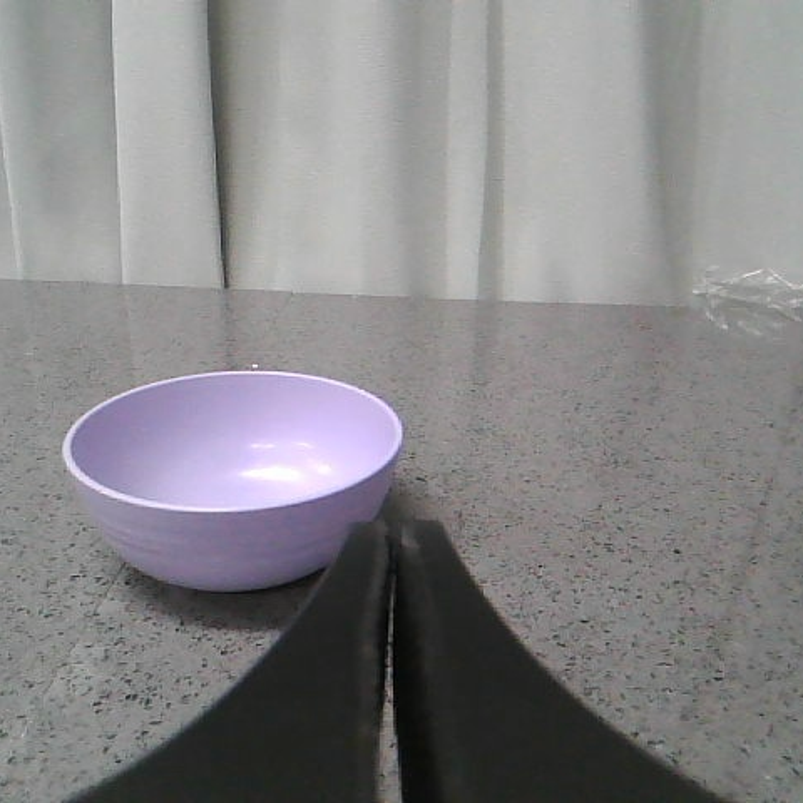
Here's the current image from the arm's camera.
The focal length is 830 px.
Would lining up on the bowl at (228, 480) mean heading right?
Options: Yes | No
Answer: No
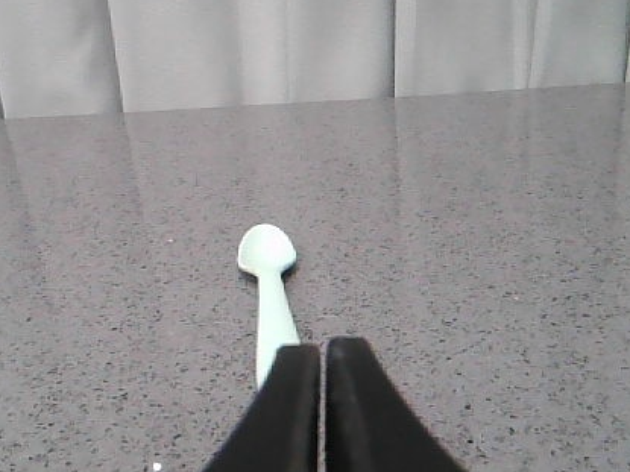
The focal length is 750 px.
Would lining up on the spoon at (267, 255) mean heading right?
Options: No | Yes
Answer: No
